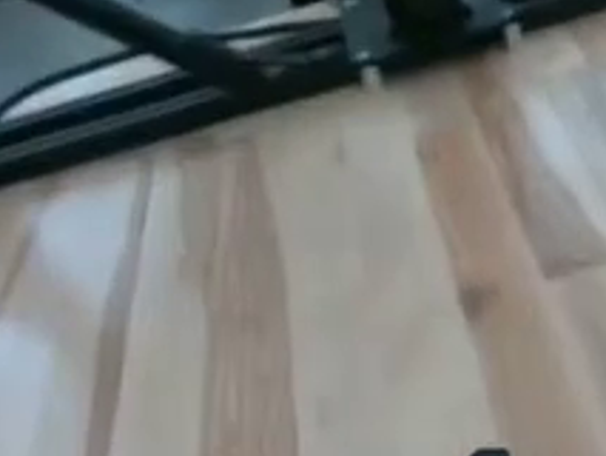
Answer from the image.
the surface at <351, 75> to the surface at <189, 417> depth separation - 244 millimeters.
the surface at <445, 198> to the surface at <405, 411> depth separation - 129 millimeters.
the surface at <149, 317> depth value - 544 millimeters.
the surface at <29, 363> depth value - 545 millimeters.
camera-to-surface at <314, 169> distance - 621 millimeters.
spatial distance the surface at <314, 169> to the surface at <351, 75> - 117 millimeters.
